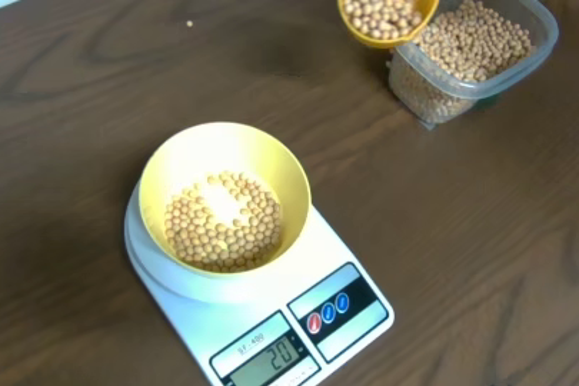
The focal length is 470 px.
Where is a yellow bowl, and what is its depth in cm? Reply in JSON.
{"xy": [219, 147], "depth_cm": 35.8}
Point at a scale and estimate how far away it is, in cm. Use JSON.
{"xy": [273, 333], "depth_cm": 35.3}
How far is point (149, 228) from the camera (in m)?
0.312
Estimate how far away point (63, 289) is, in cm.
36.9
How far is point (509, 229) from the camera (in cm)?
43.7
